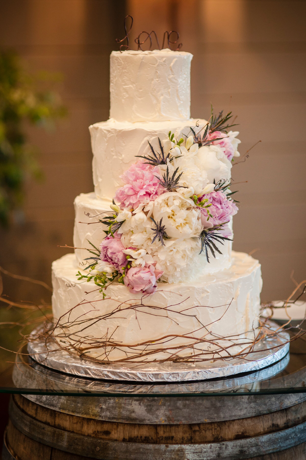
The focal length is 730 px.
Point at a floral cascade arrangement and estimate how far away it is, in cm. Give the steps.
Position in the image: (168, 210)
Endpoints: (103, 297), (234, 124)
Apparent span = √((234 - 103)² + (297 - 124)²) = 217 px
True span ≈ 37.0 cm
Distance = focal length × true span / apparent span = 730 × 37.0 / 217 = 124.5 cm
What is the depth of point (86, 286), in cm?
129.8
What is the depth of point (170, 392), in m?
1.17
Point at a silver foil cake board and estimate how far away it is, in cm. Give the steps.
Position in the image: (159, 370)
Endpoints: (36, 361), (286, 354)
Apparent span = √((286 - 36)² + (361 - 354)²) = 250 px
True span ≈ 42.8 cm
Distance = focal length × true span / apparent span = 730 × 42.8 / 250 = 125.0 cm
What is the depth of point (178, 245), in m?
1.23
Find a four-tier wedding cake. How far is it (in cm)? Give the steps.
Position in the image: (155, 228)
Endpoints: (155, 359), (158, 51)
Apparent span = √((158 - 155)² + (359 - 51)²) = 308 px
True span ≈ 54.4 cm
Distance = focal length × true span / apparent span = 730 × 54.4 / 308 = 128.9 cm
